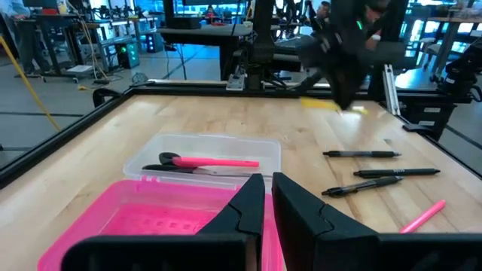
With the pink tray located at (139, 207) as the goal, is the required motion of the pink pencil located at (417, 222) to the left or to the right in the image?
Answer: Left.
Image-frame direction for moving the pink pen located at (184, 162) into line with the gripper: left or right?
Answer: Right.
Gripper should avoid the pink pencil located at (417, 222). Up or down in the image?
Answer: Up.
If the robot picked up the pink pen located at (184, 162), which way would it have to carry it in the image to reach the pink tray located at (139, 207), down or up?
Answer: Down.
